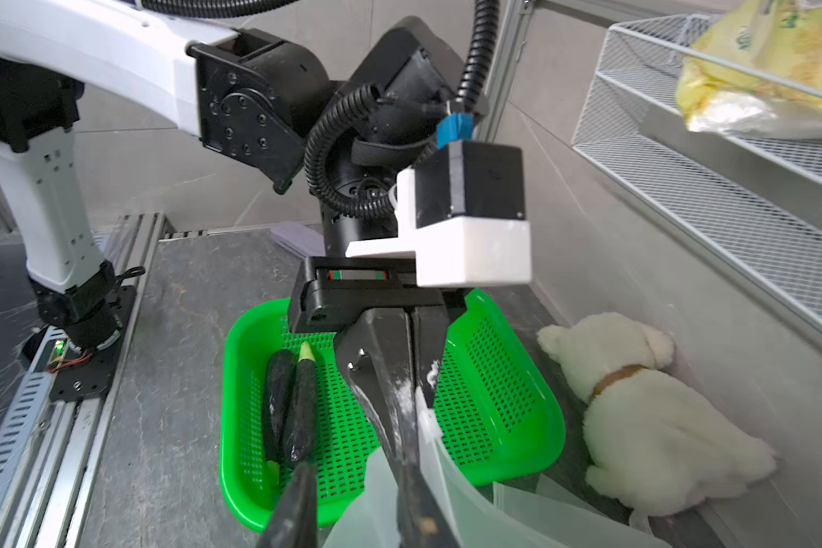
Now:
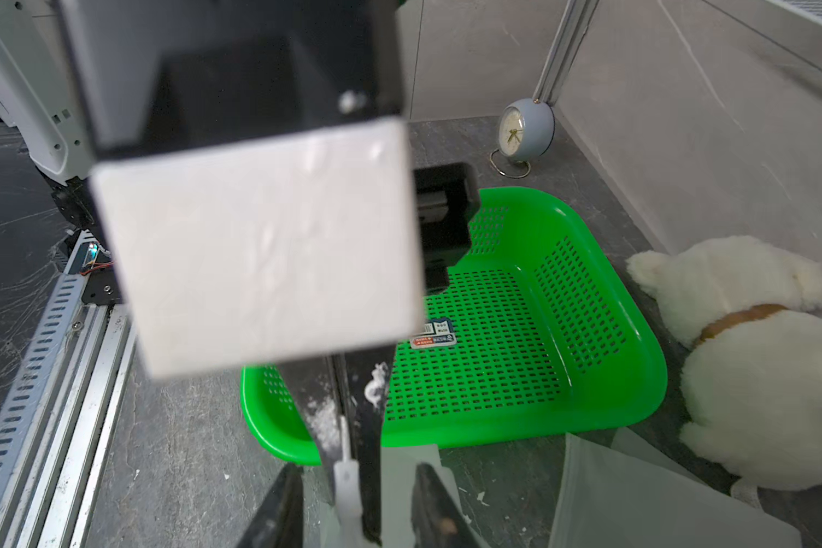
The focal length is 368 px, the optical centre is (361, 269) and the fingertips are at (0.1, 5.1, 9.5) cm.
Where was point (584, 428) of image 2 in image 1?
[508, 476]
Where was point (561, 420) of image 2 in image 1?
[493, 473]
